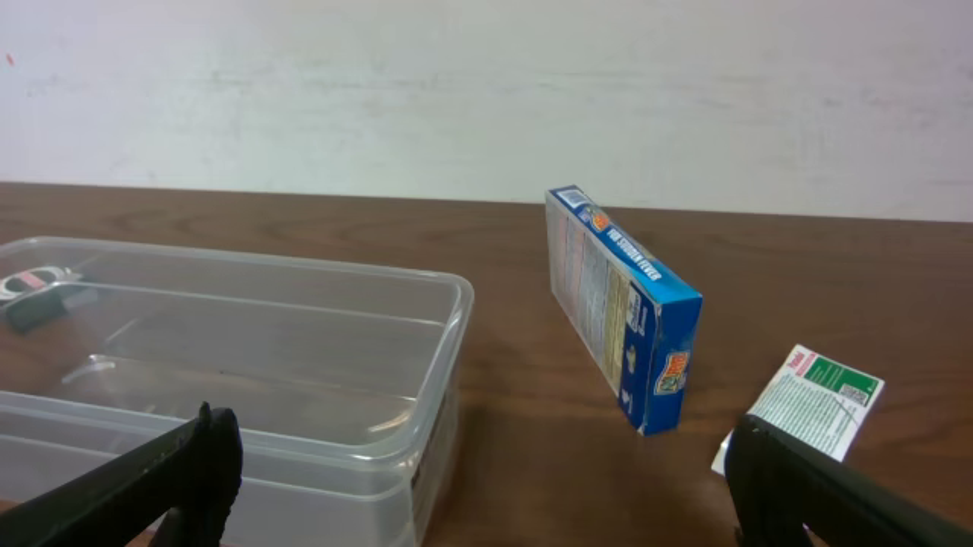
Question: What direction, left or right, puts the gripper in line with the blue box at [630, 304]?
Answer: Right

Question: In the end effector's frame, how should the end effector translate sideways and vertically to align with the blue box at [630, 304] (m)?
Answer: Right by 0.083 m, then down by 0.063 m

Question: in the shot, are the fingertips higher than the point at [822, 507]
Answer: Yes

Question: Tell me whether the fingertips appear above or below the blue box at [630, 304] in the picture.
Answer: Below

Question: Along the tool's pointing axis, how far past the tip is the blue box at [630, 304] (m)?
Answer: 0.177 m

